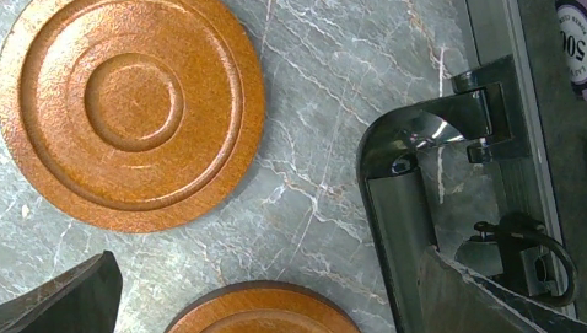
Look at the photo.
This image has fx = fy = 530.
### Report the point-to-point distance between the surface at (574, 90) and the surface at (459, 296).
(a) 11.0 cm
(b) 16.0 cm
a

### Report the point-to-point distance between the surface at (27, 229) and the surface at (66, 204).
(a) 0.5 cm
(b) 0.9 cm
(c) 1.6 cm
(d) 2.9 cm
d

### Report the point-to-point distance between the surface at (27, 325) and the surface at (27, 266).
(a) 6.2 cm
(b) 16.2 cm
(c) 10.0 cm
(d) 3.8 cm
b

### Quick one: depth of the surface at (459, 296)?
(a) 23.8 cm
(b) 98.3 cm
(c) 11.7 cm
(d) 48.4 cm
c

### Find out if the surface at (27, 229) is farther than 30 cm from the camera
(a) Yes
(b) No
b

